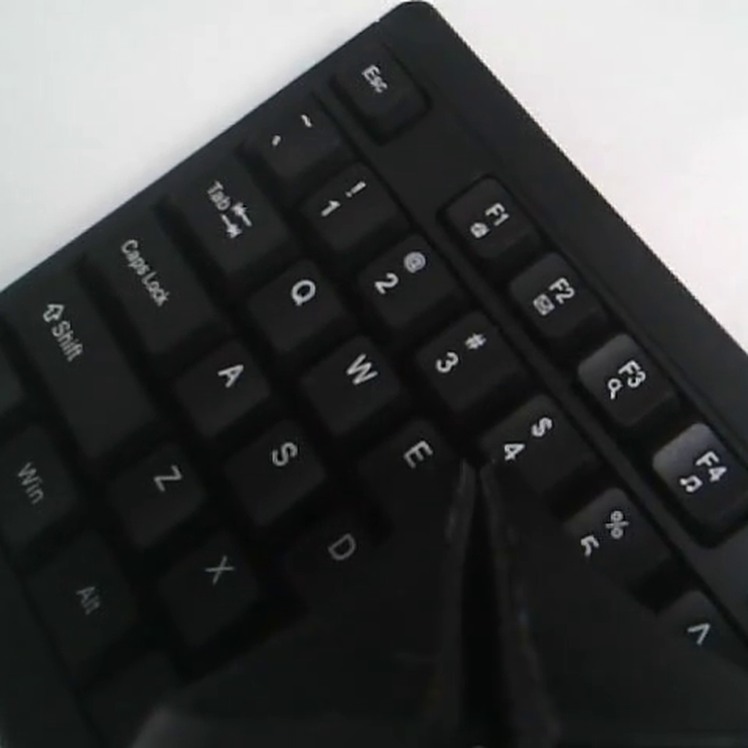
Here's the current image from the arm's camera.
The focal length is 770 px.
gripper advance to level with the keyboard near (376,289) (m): 0.034
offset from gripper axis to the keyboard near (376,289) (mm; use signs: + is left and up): 18, 34
